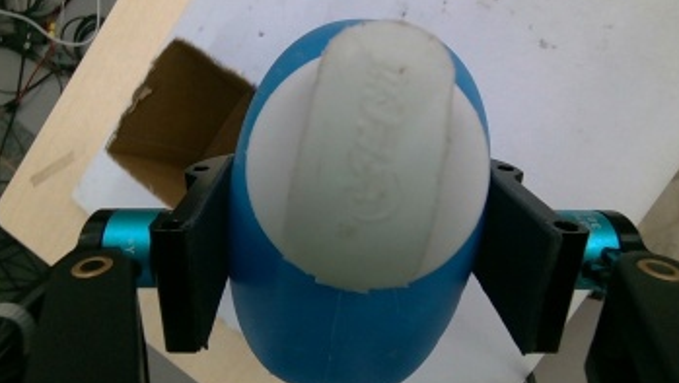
Input: What's the depth of the spot at pixel x=156, y=259 in this frame? I need it in m.
Output: Approx. 0.076 m.
Input: Work out how far the spot at pixel x=14, y=271 is from the camera's viewpoint. I need it in m.
Output: Approx. 1.162 m.
Input: Is the distance from the camera to the spot at pixel x=545, y=8 greater than the distance to the spot at pixel x=355, y=319?
Output: Yes.
Input: Of the spot at pixel x=572, y=152 and the spot at pixel x=80, y=26, which is a longer way from the camera?
Output: The spot at pixel x=80, y=26.
Input: How far does the camera sit from the spot at pixel x=51, y=49? I need it in m.
Output: Approx. 1.186 m.
